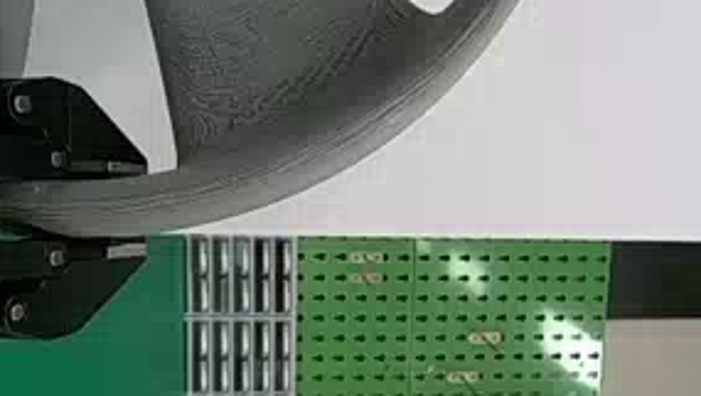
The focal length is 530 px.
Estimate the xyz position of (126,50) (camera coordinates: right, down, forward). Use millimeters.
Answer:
(-143, -94, 342)

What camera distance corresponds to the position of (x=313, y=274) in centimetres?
123.7

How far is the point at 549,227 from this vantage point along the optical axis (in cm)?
36.9

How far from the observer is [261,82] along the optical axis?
14.8cm

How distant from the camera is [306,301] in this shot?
1240 millimetres

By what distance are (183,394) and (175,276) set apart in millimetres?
252

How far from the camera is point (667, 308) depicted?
1385 millimetres

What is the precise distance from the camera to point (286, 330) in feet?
3.55

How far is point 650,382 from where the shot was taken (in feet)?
4.67

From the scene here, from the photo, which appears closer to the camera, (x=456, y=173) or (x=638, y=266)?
(x=456, y=173)

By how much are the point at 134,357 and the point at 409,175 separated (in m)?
0.61

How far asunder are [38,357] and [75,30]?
33.3 cm

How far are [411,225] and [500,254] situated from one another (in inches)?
37.64

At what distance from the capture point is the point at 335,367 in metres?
1.25

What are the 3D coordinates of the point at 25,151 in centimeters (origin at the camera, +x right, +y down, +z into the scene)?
(-6.9, -1.0, 11.3)

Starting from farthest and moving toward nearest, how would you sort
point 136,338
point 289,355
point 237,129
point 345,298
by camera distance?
point 345,298, point 289,355, point 136,338, point 237,129

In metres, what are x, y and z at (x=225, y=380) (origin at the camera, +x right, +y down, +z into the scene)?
(-0.256, 0.373, 1.079)

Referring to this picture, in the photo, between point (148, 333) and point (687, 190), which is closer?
point (687, 190)

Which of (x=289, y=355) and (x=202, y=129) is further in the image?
(x=289, y=355)

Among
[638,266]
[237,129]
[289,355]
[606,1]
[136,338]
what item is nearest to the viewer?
[237,129]

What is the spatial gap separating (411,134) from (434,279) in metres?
0.94

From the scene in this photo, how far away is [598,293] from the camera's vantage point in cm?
127.7

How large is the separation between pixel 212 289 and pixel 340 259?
0.31 metres
